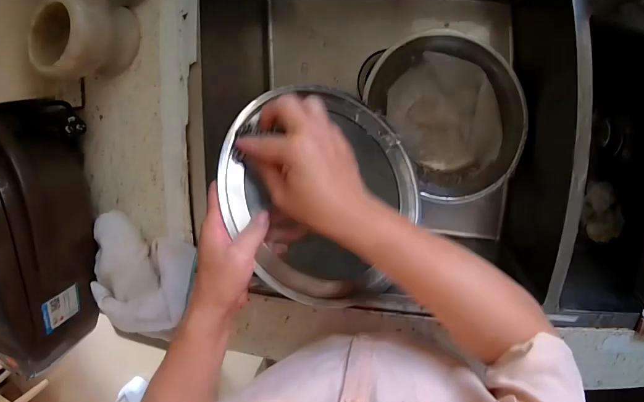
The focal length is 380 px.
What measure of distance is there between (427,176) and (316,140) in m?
0.285

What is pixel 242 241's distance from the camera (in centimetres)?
31.2

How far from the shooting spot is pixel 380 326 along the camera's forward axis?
1.350 feet

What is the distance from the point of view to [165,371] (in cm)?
31.5

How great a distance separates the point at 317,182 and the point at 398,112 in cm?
28.9

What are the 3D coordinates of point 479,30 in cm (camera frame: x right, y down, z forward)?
(29.5, -30.2, 59.1)

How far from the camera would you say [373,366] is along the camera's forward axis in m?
0.316

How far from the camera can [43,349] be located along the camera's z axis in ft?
1.106

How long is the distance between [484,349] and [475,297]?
52 mm

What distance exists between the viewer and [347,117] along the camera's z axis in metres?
0.419

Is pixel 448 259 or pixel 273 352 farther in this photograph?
pixel 273 352

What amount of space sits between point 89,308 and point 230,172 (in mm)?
294

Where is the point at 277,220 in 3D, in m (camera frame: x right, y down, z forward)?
(-0.040, 0.017, 0.341)

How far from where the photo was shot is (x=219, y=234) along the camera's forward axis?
31.7 cm

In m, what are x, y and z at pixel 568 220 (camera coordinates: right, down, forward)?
(0.273, 0.016, 0.351)

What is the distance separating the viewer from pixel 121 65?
0.386 meters

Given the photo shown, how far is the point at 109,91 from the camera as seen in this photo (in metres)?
0.414

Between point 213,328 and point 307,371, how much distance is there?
0.318ft

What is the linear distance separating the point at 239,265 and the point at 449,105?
0.390 m
